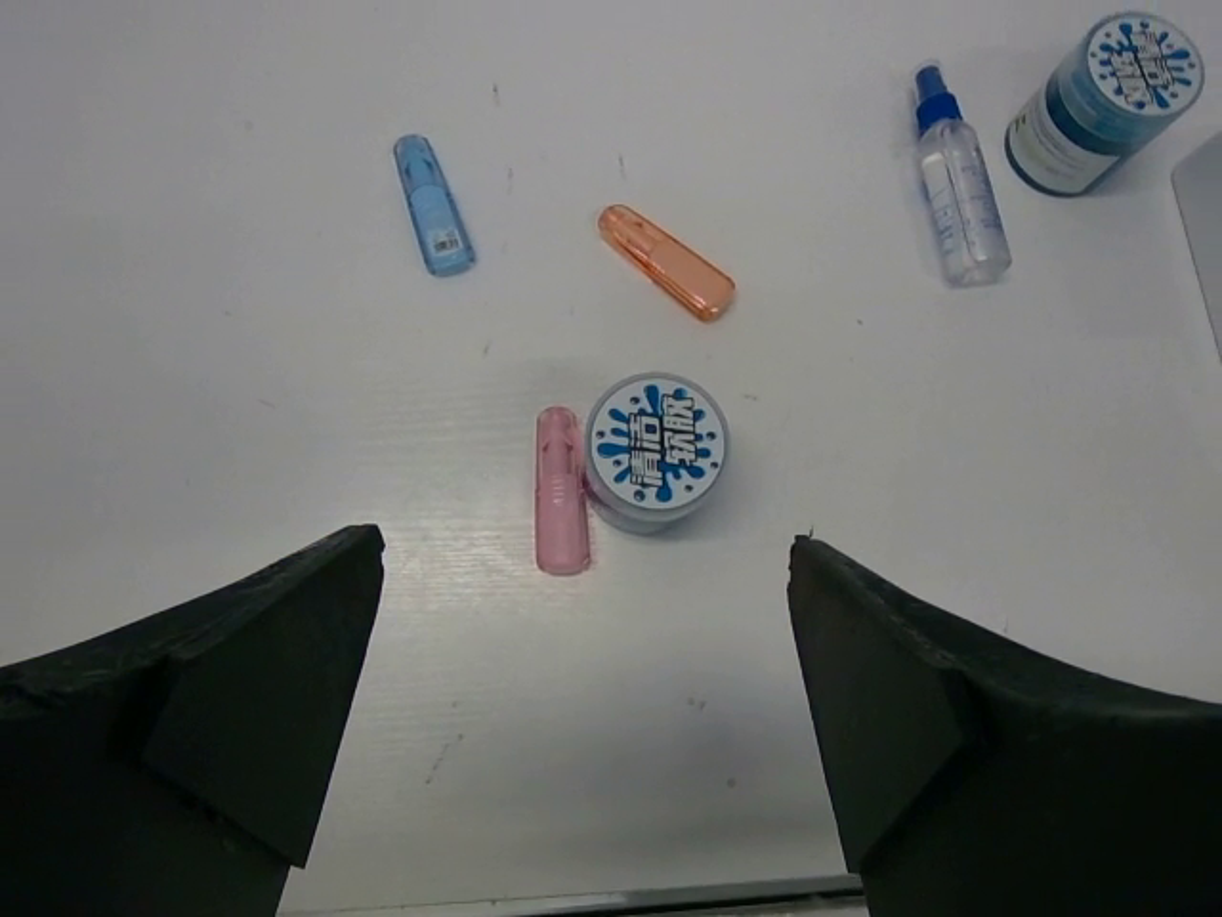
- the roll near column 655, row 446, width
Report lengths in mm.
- 60 mm
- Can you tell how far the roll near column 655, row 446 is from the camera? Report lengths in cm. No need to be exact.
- 32 cm
